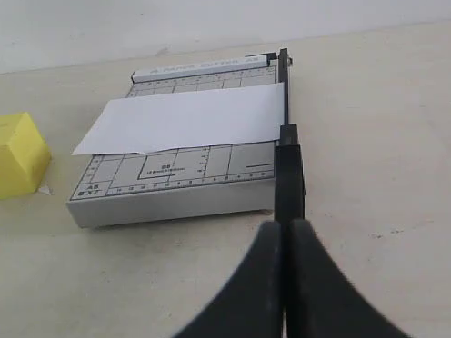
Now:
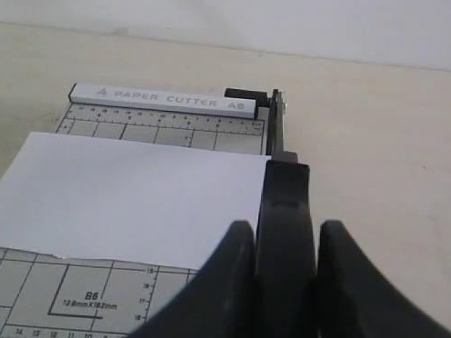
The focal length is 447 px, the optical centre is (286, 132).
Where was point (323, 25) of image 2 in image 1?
[314, 5]
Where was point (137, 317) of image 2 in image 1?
[199, 170]
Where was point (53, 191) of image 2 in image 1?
[129, 125]
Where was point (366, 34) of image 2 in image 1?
[350, 4]
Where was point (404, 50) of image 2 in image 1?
[384, 11]
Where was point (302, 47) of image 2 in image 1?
[302, 28]
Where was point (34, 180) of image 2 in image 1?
[115, 122]
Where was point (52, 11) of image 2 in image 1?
[110, 44]
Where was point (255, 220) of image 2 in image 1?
[275, 113]
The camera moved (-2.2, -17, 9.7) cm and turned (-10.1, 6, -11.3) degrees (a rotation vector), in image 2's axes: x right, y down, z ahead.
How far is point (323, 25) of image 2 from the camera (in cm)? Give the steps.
Same point in image 1: (314, 5)
Lens distortion: small
With the camera's turn undone = (314, 5) rotated by (10.1, -6, 11.3) degrees = (302, -80)
Shift in y = -80 − 25 = -105 px
Pixels from centre = -80 − 132 = -212 px
Depth = (focal length × move down − pixels from centre × move ahead) / shift = (447 × (-17) − (-212) × 9.7) / (-105) = (-7599 − (-2056.4)) / (-105) = -5542.6 / (-105) = 52.8 cm
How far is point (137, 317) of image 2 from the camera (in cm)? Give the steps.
Same point in image 1: (199, 170)
Lens distortion: small
With the camera's turn undone = (199, 170) rotated by (10.1, -6, 11.3) degrees = (151, 68)
Shift in y = 68 − 317 = -249 px
Pixels from centre = 68 − 132 = -64 px
Depth = (focal length × move down − pixels from centre × move ahead) / shift = (447 × (-17) − (-64) × 9.7) / (-249) = (-7599 − (-620.8)) / (-249) = -6978.2 / (-249) = 28.0 cm
